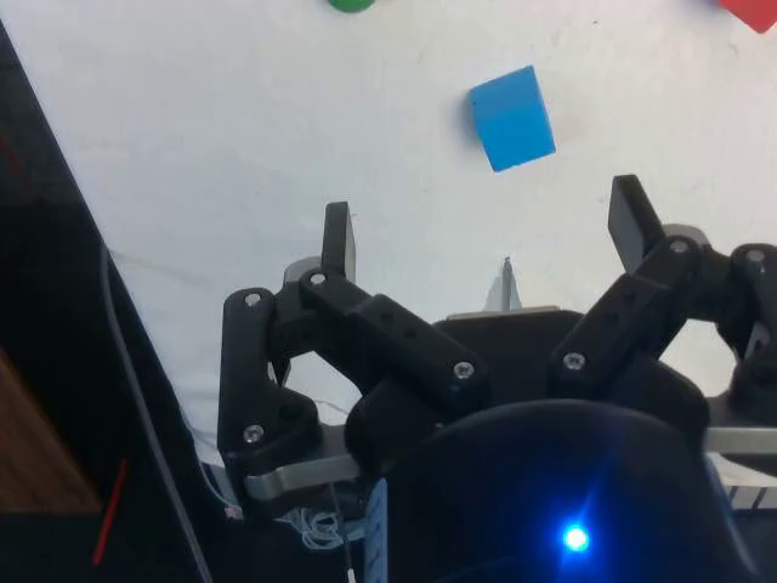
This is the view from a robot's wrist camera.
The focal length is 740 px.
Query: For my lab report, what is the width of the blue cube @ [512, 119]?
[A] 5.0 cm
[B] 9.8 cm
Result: A
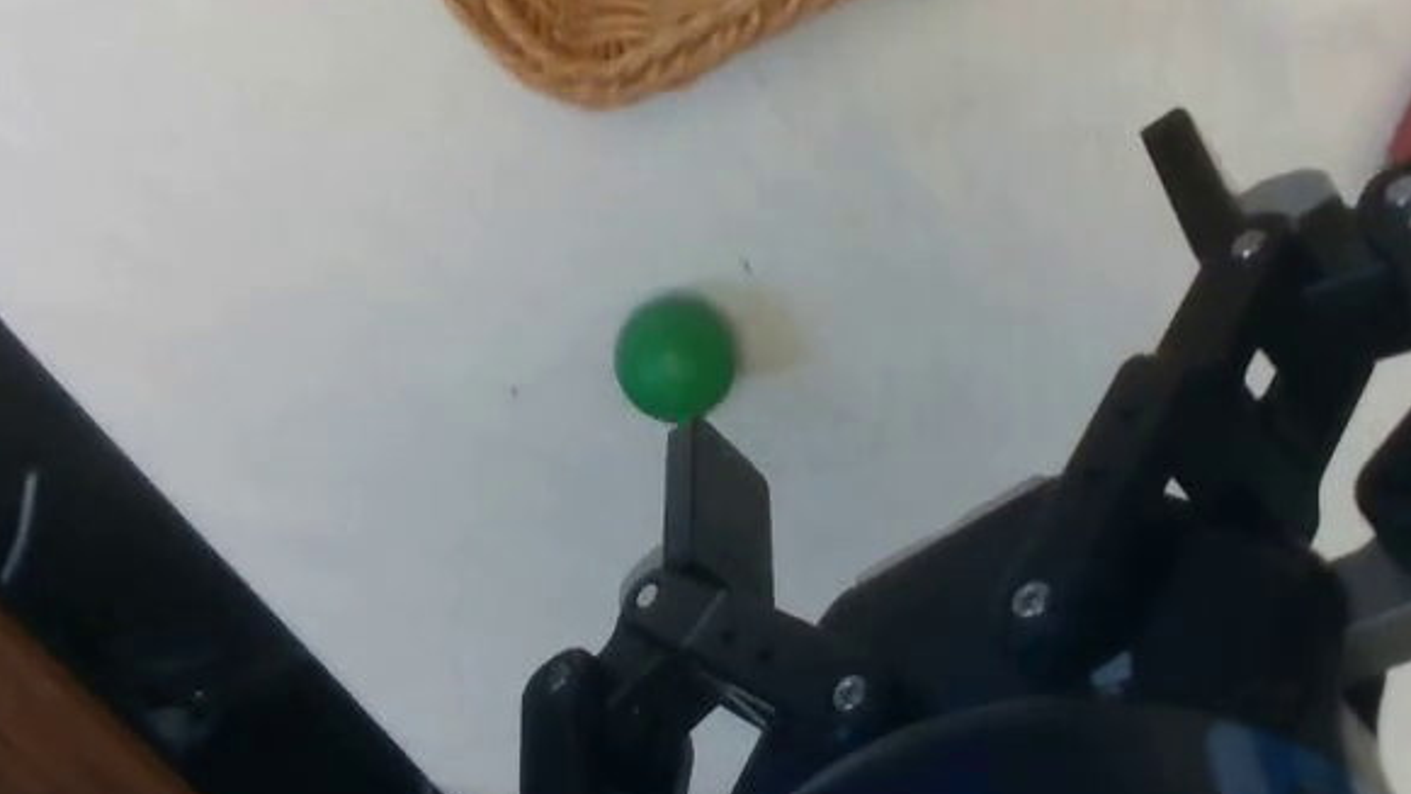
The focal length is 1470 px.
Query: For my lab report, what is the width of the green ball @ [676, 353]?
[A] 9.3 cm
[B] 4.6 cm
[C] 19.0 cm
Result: B
